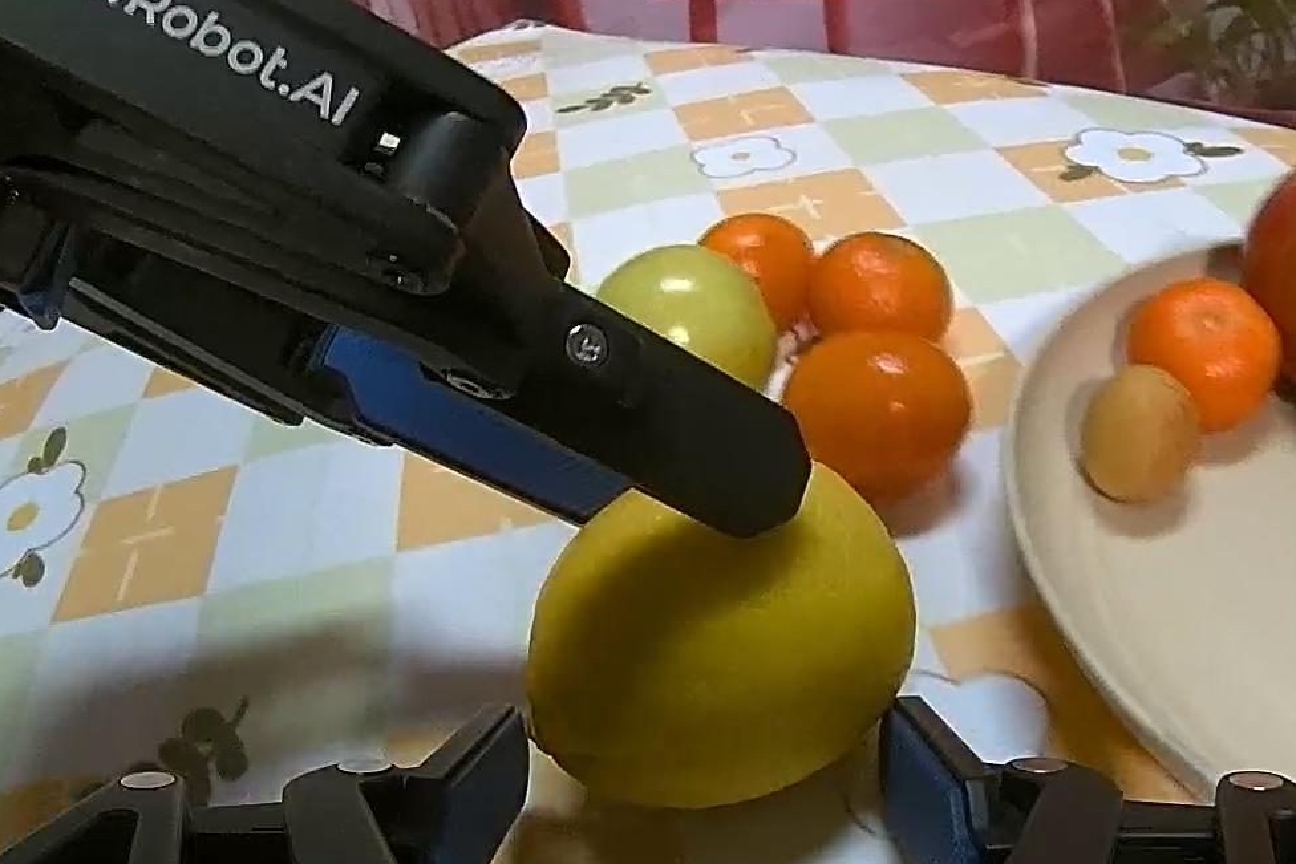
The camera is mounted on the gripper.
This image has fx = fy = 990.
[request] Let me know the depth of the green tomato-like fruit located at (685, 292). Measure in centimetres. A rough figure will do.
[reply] ~22cm.
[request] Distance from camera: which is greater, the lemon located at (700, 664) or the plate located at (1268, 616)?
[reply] The plate.
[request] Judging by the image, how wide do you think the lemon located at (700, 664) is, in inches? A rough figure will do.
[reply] ~2in.
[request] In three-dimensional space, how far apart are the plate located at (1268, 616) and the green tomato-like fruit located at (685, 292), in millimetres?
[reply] ~145mm.
